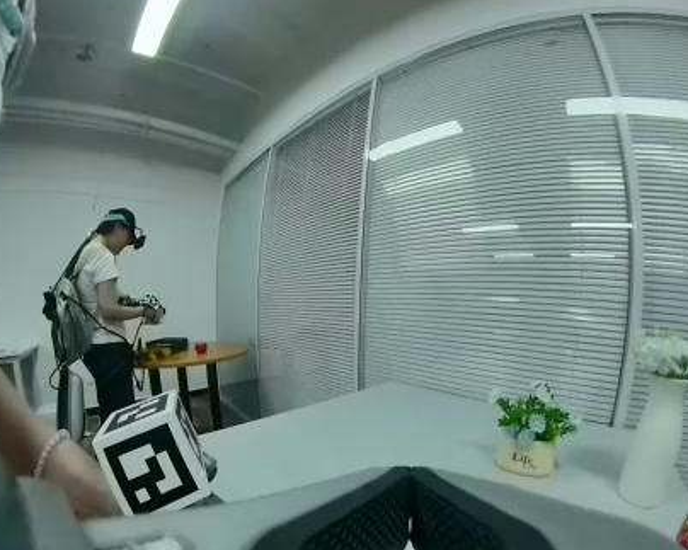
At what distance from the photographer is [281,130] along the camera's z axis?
7.335 feet

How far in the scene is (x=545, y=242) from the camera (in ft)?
2.308

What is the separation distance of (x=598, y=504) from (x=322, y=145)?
6.819 ft

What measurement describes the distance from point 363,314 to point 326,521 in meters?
1.220

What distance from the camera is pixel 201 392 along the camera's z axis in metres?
2.788

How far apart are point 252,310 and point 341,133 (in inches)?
58.73

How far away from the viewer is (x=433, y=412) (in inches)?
26.84

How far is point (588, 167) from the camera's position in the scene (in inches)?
24.52

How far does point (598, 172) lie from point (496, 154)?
389mm

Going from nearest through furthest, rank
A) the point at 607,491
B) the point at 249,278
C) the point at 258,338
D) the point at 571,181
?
the point at 607,491 → the point at 571,181 → the point at 258,338 → the point at 249,278

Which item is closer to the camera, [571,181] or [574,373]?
[574,373]

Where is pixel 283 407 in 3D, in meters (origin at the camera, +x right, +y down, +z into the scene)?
(-0.484, 0.941, 1.745)

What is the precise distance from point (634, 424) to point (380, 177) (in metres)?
1.477

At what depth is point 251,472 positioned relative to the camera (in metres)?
0.407

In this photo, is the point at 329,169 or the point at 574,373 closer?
the point at 574,373

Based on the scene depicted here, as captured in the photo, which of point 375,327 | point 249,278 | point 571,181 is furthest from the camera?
point 249,278

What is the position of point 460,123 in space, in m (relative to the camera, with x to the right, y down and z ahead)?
(0.466, -0.696, 1.023)

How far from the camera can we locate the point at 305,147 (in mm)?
1912

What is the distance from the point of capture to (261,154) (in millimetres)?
2424

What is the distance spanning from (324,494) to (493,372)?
35.83 inches

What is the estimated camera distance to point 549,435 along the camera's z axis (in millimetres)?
304

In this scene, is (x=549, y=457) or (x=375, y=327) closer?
(x=549, y=457)

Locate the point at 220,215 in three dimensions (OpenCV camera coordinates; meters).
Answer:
(-1.492, -0.746, 3.175)
